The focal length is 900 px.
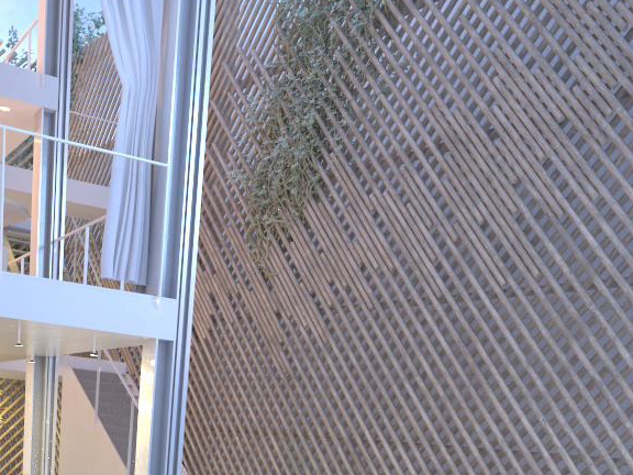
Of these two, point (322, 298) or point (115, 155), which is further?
point (322, 298)

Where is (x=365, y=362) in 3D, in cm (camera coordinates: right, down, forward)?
(30, 68, 558)

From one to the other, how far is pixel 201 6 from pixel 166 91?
1.08ft

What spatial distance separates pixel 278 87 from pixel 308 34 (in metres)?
0.36

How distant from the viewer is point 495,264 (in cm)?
501

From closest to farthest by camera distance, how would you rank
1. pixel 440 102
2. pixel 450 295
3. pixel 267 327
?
pixel 450 295
pixel 440 102
pixel 267 327

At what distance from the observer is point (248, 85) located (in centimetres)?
719

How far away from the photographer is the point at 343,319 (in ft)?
19.0

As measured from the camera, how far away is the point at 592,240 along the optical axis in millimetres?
4582

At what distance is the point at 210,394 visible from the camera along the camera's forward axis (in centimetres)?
682

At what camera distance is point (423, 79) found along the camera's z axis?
5.71 meters

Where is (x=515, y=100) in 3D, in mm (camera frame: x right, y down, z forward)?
(944, -573, 5168)

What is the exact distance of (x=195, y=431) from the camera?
6893 millimetres

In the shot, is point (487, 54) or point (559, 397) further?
point (487, 54)

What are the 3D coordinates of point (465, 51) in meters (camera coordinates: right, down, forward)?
(0.73, -0.83, 5.51)

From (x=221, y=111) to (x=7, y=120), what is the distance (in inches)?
71.5

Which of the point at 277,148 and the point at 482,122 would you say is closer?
the point at 277,148

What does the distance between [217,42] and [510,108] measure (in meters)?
3.07

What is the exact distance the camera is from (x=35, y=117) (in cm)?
585

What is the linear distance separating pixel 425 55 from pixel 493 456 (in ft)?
7.21

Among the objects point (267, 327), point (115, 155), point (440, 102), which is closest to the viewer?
point (115, 155)

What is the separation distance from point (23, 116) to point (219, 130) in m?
1.80

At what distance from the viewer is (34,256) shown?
563 centimetres
